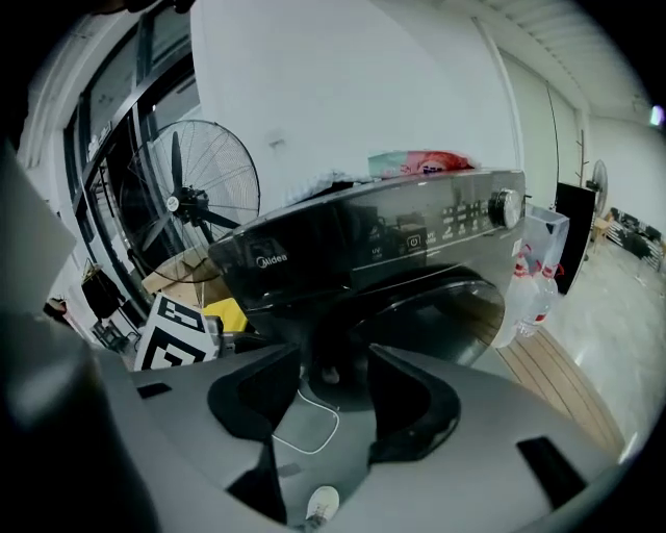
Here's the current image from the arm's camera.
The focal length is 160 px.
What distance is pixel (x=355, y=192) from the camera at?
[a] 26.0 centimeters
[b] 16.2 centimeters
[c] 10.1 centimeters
b
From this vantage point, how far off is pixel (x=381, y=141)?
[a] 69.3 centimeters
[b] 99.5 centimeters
a
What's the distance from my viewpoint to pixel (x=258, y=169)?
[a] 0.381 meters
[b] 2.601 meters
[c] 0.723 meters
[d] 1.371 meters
c
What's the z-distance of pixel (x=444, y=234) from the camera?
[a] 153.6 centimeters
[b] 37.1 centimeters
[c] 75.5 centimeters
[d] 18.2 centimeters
d
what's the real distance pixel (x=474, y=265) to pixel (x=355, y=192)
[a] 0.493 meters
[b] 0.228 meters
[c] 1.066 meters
b
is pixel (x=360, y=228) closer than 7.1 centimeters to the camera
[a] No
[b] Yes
a
